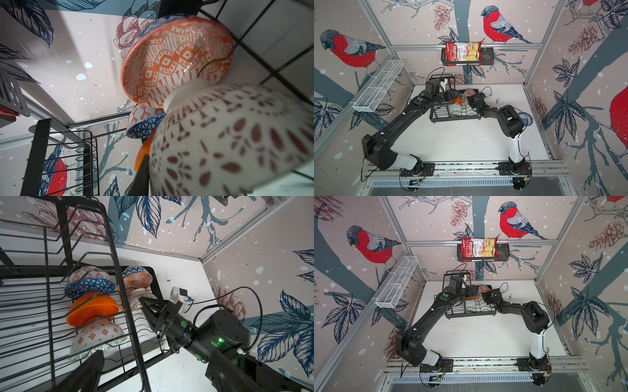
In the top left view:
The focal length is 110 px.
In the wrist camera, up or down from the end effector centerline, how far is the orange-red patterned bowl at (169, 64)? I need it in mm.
up by 53 mm

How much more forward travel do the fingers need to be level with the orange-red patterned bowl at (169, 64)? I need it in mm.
around 105 mm

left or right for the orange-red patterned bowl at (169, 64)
right

